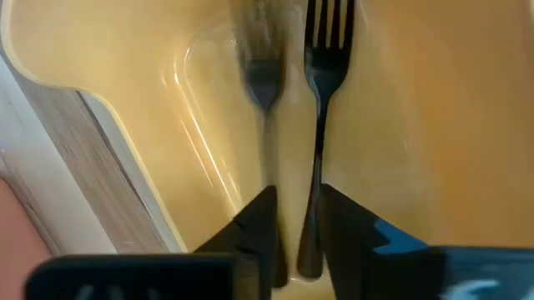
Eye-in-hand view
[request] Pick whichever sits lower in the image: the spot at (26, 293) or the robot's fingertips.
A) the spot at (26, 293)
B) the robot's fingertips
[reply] A
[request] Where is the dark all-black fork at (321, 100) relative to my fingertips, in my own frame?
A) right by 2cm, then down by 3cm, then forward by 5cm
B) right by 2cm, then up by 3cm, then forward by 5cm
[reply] B
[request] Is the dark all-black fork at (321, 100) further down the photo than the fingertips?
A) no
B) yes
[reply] A
